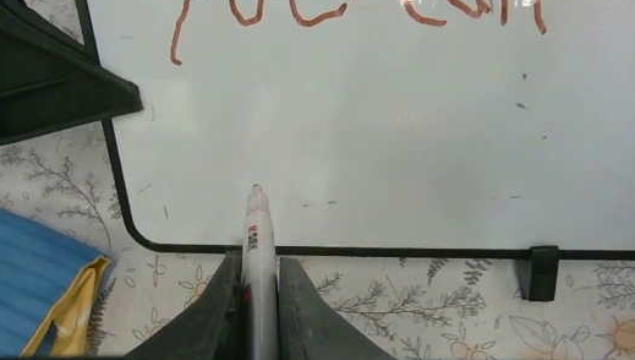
Query: Depth estimate for the spot at pixel (157,30), please.
1. 0.056m 2. 0.119m 3. 0.539m 4. 0.253m
Result: 4
Query: Which one is closer to the lens, the spot at pixel (55,239) or the spot at pixel (93,112), in this image?
1. the spot at pixel (55,239) 2. the spot at pixel (93,112)
Result: 2
Query: Where along the depth axis is the spot at pixel (250,87), counting from the camera?
1. 0.154m 2. 0.440m 3. 0.260m
Result: 3
Query: camera to the spot at pixel (359,25) distance pls
1. 0.375m 2. 0.159m 3. 0.575m 4. 0.244m
Result: 4
Query: Estimate how far the spot at pixel (250,87) lies from the spot at pixel (359,25) in the physical scene.
1. 0.097m 2. 0.159m 3. 0.059m
Result: 3
Query: From the camera, how far is the spot at pixel (564,170)?
1. 0.383m 2. 0.186m 3. 0.267m 4. 0.550m
Result: 3
Query: Can you tell how far the spot at pixel (355,162) is from the camera?
1. 0.462m 2. 0.161m 3. 0.782m 4. 0.273m
Result: 4
